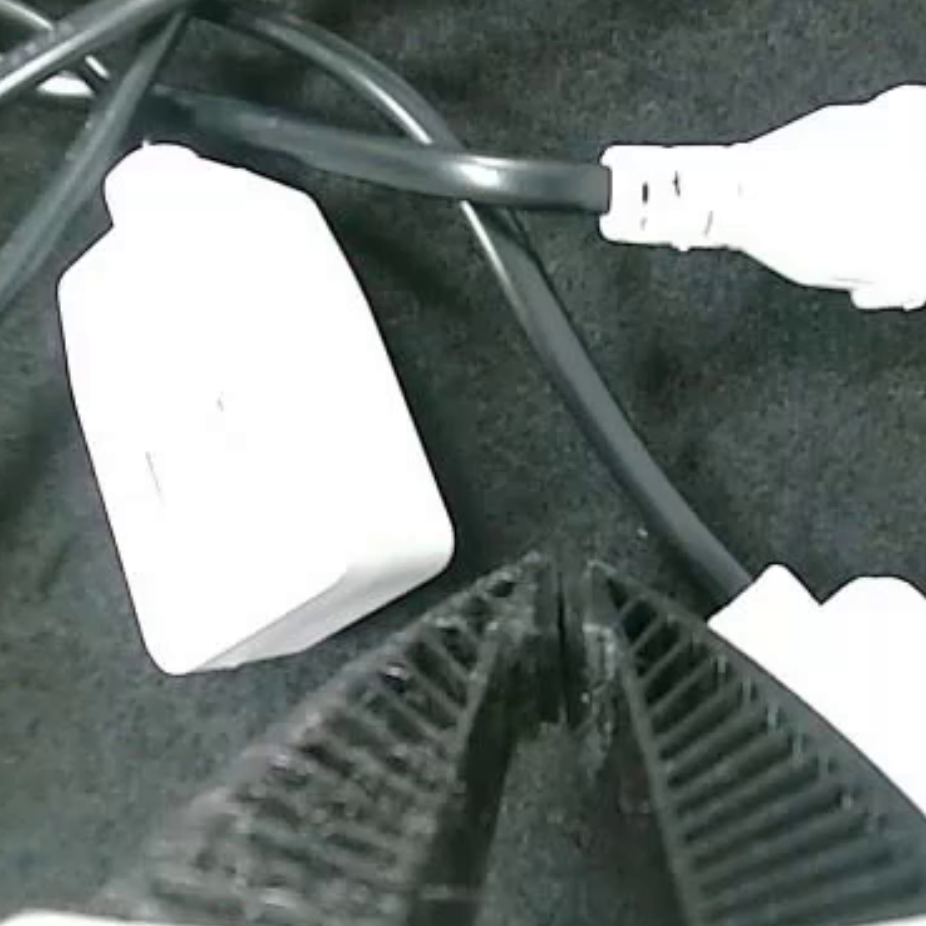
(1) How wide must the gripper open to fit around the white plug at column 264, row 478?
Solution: 31 millimetres.
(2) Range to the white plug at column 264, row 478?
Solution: 110 millimetres.
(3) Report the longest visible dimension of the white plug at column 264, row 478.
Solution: 55 millimetres.
